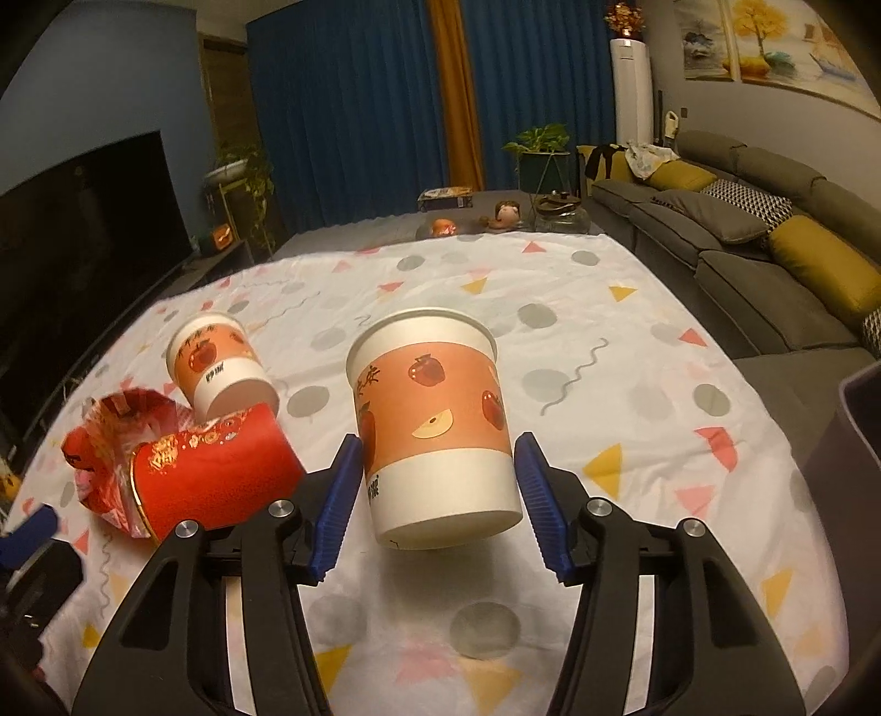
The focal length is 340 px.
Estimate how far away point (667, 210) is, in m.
1.330
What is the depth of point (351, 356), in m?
0.142
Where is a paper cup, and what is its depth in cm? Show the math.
Position in the image: (423, 379)
Edge pixels: (362, 438), (505, 416)
Apparent span = √((505 − 362)² + (438 − 416)²) = 145 px
Real span ≈ 5.2 cm
Depth = focal length × real span ÷ apparent span = 340 × 5.2 ÷ 145 = 12.2 cm
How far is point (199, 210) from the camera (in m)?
1.680
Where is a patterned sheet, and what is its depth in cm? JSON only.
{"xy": [628, 396], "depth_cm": 19.2}
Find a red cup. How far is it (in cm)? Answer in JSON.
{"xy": [218, 471], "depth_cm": 12.1}
